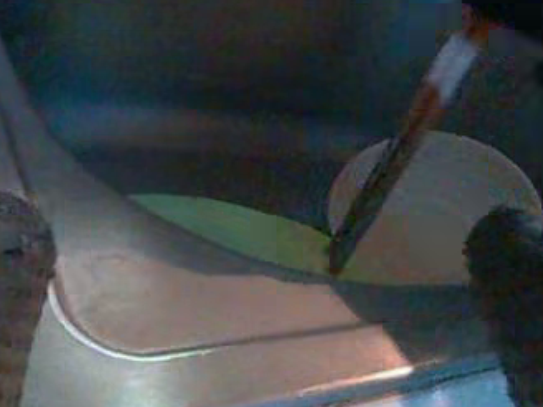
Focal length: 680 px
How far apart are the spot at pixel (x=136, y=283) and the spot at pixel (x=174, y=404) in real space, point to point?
~0.038 meters.
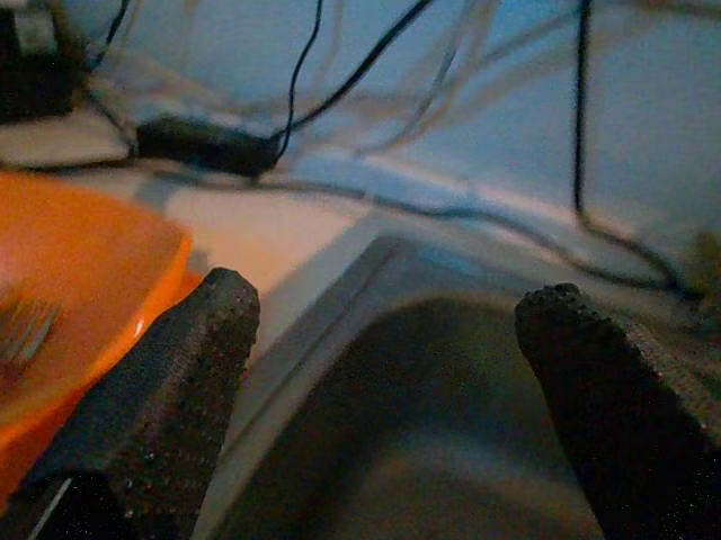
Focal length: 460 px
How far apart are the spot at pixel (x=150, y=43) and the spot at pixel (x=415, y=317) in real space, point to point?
~0.406 meters.
